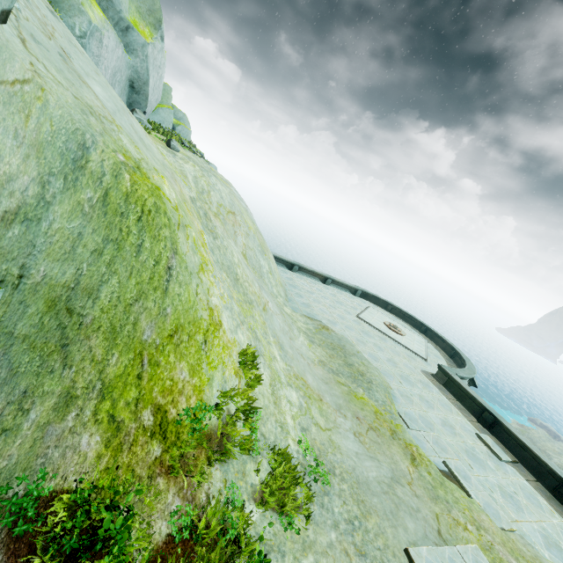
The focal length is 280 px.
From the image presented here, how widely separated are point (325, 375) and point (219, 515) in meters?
6.78

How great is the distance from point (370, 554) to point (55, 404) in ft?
20.6

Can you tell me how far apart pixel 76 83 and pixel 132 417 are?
16.5 feet

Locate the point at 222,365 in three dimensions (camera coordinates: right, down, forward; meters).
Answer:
(-1.18, 1.68, 5.61)

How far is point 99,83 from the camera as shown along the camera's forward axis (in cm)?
557

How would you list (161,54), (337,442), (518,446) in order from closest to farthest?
(337,442) → (518,446) → (161,54)

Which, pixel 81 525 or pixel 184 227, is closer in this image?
pixel 81 525

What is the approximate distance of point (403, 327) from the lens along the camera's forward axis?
82.7 ft

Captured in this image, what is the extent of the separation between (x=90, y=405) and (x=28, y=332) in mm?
1208

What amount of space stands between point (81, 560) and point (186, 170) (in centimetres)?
1271

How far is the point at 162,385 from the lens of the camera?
14.7 feet

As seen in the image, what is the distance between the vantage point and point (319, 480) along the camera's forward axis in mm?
6418

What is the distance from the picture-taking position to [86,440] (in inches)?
145

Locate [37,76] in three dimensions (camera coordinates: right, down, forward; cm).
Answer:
(-296, -248, 342)

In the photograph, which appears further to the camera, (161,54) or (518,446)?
(161,54)

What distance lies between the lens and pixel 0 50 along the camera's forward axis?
317 cm

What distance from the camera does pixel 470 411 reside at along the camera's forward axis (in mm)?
15406

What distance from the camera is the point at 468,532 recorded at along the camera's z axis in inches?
281

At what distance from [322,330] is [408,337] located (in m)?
11.4

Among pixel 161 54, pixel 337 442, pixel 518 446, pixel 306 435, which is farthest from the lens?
pixel 161 54

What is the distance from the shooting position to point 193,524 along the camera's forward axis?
421 centimetres

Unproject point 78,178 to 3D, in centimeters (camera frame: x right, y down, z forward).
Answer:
(-267, -136, 371)

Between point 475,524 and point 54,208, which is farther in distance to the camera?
point 475,524
